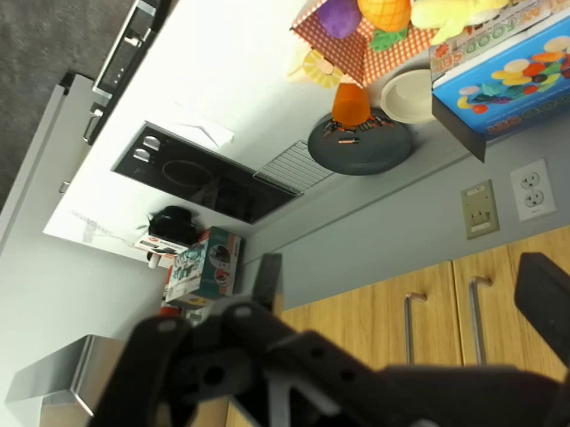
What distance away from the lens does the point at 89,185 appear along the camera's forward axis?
1.446 m

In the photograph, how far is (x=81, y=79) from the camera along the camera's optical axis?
89.97 inches

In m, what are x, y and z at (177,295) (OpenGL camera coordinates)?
(-0.383, -0.294, -1.593)

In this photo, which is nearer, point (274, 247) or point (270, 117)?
point (270, 117)

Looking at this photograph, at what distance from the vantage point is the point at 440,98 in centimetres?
69.4

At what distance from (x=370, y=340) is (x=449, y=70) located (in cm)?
43.0

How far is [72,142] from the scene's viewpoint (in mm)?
2109

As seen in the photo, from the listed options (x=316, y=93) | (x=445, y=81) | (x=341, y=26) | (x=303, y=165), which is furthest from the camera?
(x=303, y=165)

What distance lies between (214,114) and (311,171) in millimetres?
329

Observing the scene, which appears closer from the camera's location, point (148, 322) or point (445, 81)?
point (148, 322)

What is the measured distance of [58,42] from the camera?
211.9 cm

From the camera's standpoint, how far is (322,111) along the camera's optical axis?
1.021 m

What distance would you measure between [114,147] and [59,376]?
696 millimetres

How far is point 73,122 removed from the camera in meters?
2.158

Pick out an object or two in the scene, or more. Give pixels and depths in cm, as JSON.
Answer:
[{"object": "range hood", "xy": [67, 368], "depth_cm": 69.7}]

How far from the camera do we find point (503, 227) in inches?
31.98

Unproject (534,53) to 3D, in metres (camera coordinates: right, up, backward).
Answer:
(0.357, 0.230, -0.605)

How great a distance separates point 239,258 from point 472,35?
117.7cm
